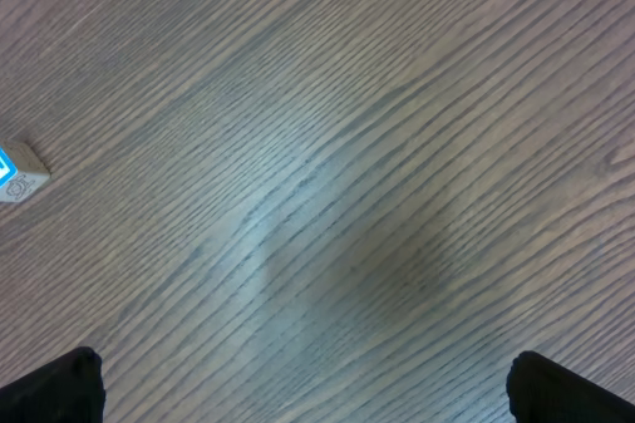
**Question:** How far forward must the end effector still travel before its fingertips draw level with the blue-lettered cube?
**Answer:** approximately 166 mm

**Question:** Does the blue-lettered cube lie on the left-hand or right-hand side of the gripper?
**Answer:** left

